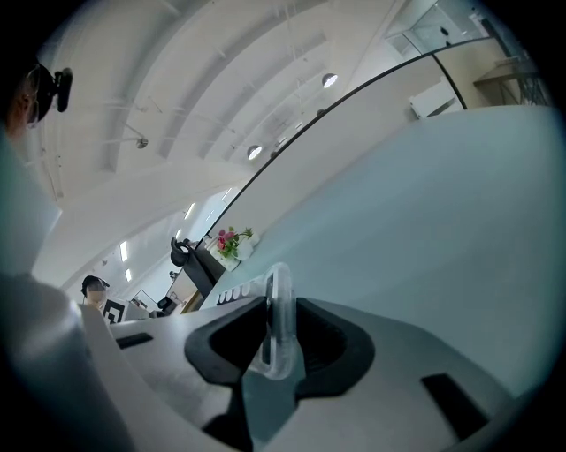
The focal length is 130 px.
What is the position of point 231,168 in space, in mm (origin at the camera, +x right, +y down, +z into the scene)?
(-2116, -2543, 5007)

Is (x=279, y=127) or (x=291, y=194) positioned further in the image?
(x=279, y=127)

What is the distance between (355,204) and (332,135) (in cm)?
39.7

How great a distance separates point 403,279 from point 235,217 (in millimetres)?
747

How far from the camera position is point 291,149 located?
52.5cm

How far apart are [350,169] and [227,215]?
25.96 inches

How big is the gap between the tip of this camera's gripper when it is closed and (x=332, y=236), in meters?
0.181

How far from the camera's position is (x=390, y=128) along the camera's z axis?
393 millimetres

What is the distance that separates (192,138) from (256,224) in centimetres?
386.0

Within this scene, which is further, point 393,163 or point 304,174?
point 304,174

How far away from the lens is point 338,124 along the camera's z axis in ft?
1.455

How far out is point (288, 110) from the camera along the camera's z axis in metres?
4.475

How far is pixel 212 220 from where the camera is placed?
6024 millimetres

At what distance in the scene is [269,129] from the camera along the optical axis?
4.915 m

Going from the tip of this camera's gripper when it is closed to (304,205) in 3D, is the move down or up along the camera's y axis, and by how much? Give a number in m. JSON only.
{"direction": "up", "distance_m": 0.155}

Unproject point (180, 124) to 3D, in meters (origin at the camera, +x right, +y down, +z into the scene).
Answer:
(-2.301, -2.378, 2.103)

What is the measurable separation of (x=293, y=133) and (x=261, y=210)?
602.1cm

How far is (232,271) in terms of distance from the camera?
0.575m

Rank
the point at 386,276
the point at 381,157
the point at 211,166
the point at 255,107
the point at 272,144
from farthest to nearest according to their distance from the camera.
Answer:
the point at 272,144 → the point at 211,166 → the point at 255,107 → the point at 381,157 → the point at 386,276

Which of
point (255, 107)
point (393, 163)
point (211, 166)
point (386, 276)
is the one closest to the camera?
point (386, 276)

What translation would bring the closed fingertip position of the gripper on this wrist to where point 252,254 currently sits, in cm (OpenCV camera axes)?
(-11.8, 5.0, 43.2)

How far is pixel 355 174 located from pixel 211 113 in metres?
4.080

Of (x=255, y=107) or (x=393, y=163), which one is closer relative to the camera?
(x=393, y=163)

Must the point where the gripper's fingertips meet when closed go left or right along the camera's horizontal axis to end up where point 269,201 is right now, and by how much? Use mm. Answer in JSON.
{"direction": "left", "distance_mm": 60}

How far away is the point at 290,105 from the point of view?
418.8cm

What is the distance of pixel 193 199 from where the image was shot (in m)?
3.052

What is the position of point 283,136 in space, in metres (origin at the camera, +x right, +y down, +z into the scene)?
(0.033, -4.135, 5.186)
